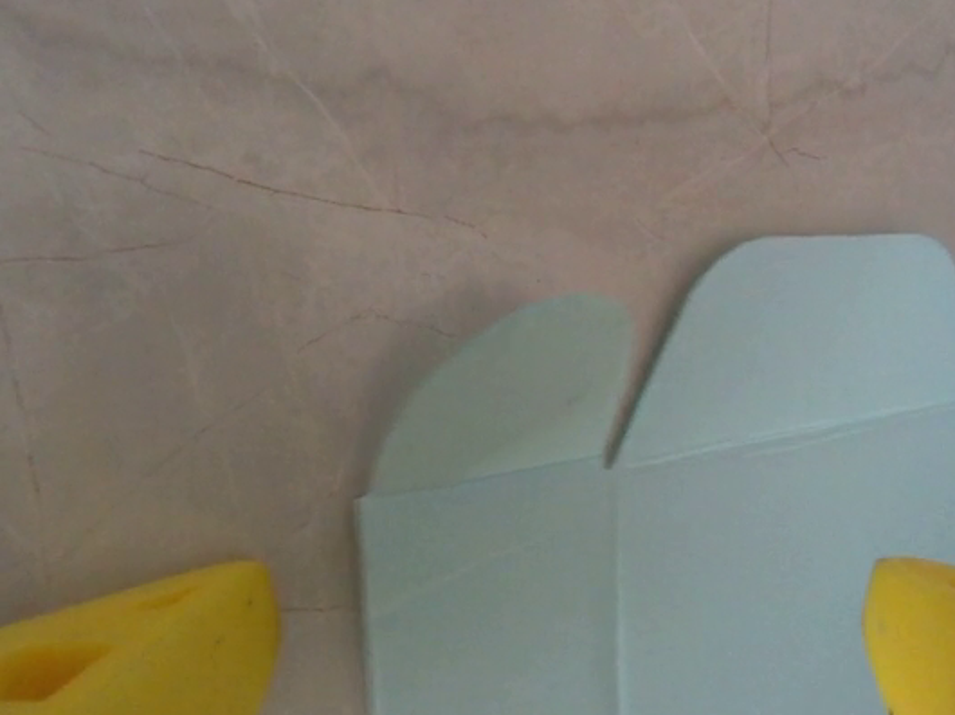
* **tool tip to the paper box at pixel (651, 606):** 1.5 inches
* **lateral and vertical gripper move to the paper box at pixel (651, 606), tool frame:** 0.6 inches to the right and 1.0 inches down
